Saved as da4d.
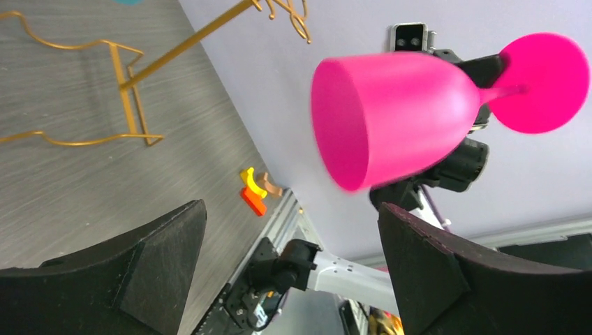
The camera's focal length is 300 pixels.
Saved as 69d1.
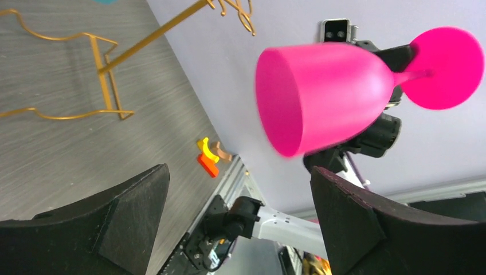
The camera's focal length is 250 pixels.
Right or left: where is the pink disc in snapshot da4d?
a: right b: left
a
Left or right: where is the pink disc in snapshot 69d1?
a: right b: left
a
